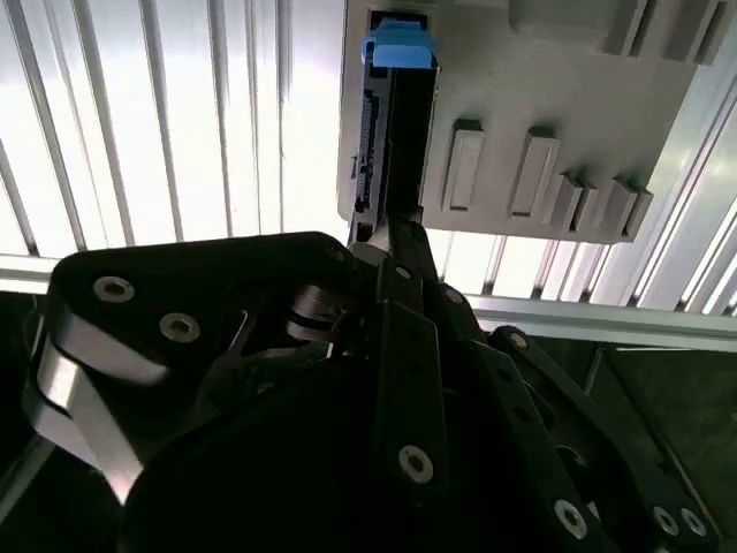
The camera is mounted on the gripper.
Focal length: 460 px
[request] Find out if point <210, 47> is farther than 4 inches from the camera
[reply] Yep
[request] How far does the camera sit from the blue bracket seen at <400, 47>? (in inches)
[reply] Approx. 4.8 inches
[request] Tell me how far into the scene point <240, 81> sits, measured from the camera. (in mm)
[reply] Approx. 282 millimeters
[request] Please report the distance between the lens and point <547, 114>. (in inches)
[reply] Approx. 11.0 inches
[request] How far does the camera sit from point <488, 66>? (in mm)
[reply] Approx. 265 millimeters
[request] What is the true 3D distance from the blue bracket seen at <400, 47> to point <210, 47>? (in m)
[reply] Approx. 0.198 meters
